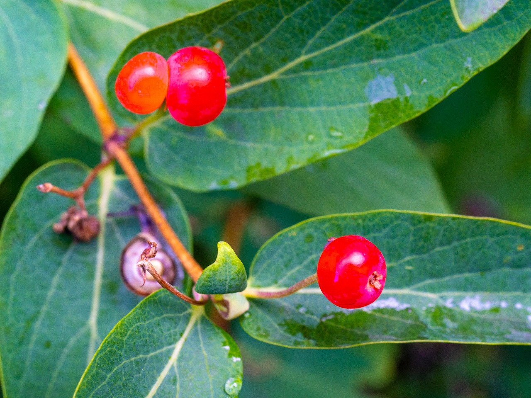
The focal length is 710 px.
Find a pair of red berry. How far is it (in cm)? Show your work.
Location: (175, 85)
Edge pixels: (115, 83), (225, 87)
Apparent size = √((225 - 115)² + (87 - 83)²) = 110 px
Actual size ≈ 1.1 cm
Depth = focal length · actual size / apparent size = 710 · 1.1 / 110 = 7.1 cm
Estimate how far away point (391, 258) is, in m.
0.08
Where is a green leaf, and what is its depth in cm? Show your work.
Location: (360, 181)
Edge pixels: (244, 190), (433, 174)
Apparent size = √((433 - 244)² + (190 - 174)²) = 190 px
Actual size ≈ 2.9 cm
Depth = focal length · actual size / apparent size = 710 · 2.9 / 190 = 10.8 cm
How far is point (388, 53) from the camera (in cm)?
8.0
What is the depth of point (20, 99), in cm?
9.0
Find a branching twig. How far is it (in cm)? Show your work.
Location: (127, 161)
Edge pixels: (68, 44), (194, 280)
Apparent size = √((194 - 68)² + (280 - 44)²) = 268 px
Actual size ≈ 3.4 cm
Depth = focal length · actual size / apparent size = 710 · 3.4 / 268 = 9.0 cm
